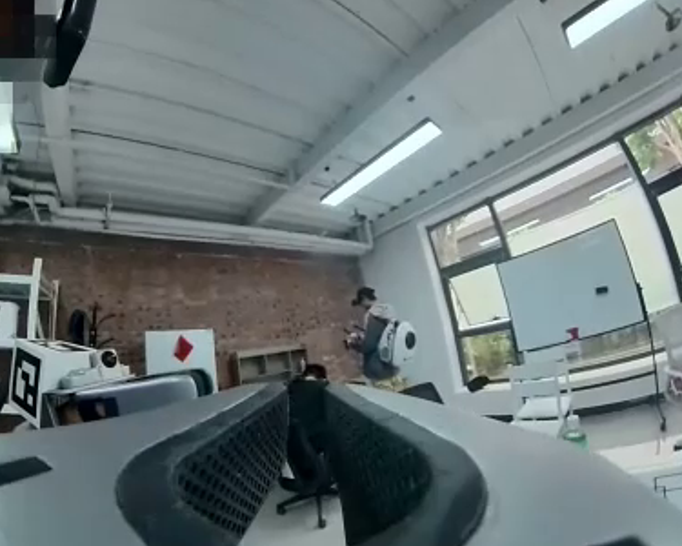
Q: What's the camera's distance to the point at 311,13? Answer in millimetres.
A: It's about 1099 mm away.
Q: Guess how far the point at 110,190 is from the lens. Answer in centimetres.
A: That's 202.4 cm.
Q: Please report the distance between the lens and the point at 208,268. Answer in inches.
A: It's roughly 107.5 in from the lens.
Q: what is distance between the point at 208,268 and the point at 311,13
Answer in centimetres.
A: 248.1 cm or so.
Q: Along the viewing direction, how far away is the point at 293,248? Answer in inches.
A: 134.9 in or so.
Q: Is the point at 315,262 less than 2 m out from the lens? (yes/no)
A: No.
